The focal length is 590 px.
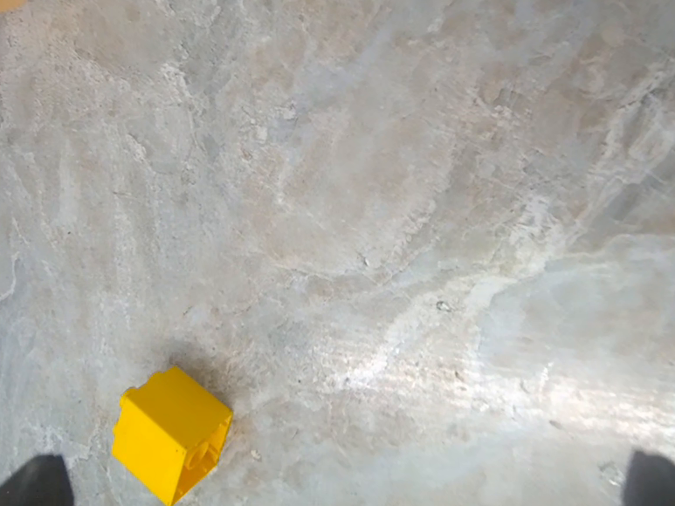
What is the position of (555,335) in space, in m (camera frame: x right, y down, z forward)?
(0.074, 0.025, 0.205)

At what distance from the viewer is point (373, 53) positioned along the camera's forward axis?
0.209m

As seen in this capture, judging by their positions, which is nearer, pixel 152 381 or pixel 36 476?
pixel 36 476

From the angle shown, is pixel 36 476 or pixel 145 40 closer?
pixel 36 476

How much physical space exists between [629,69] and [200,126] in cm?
17.2

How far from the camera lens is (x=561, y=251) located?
196 millimetres

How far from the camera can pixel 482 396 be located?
0.224m

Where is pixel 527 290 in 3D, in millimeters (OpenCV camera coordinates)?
(65, 11, 205)

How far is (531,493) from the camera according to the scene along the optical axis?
22.5cm

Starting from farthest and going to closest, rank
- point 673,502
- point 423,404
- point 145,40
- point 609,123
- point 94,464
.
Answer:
point 94,464 → point 145,40 → point 423,404 → point 609,123 → point 673,502

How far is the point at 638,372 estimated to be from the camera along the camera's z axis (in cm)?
19.5

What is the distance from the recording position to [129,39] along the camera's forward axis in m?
0.264

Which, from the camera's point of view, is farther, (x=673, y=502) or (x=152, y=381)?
(x=152, y=381)

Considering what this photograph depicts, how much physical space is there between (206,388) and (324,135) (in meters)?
0.134

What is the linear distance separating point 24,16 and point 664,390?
32.5 centimetres

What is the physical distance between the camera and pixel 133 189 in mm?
286

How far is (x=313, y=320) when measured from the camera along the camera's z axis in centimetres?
25.3

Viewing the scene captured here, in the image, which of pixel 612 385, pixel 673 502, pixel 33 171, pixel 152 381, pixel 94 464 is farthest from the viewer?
pixel 94 464

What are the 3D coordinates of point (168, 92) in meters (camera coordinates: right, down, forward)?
(-0.077, -0.069, 0.261)

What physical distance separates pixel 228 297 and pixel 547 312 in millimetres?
139

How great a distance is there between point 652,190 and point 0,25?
321 mm

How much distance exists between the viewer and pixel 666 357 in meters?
0.189

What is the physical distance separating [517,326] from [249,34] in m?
0.148
